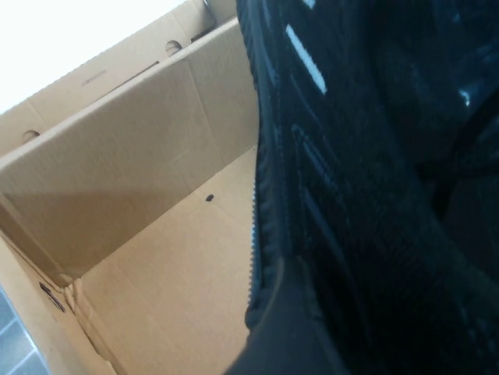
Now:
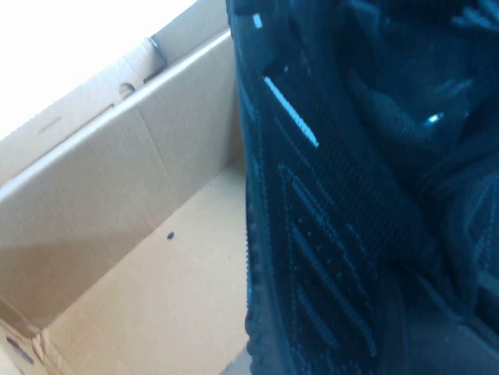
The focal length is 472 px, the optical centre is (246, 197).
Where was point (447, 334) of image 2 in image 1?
on the gripper
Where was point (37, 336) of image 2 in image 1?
[69, 286]
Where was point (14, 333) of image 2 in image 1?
[47, 281]
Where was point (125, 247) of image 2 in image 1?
[163, 205]
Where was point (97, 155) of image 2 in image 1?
[143, 107]
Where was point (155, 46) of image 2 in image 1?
[206, 4]
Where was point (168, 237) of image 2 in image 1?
[207, 200]
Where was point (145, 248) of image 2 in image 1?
[183, 208]
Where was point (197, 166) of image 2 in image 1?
[242, 128]
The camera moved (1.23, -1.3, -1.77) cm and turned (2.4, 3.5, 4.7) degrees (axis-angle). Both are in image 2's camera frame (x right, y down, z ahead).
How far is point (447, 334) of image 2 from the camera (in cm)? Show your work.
Same point in image 1: it moves with the camera, so can't triangulate
Depth by eye ≈ 7.6 cm
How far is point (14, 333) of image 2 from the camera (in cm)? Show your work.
Same point in image 1: (47, 281)
Lens distortion: small
Corrected for the turn = (47, 281) rotated by (-2.4, -3.5, -4.7) degrees = (19, 322)
Disparity in y = 322 - 333 = -11 px
Pixels from centre = 322 - 197 = 125 px
Depth = (focal length × move down - pixels from centre × move ahead) / disparity = (472 × (-1.3) - 125 × (-1.77)) / (-11) = (-613.6 - (-221.25)) / (-11) = -392.35 / (-11) = 35.7 cm
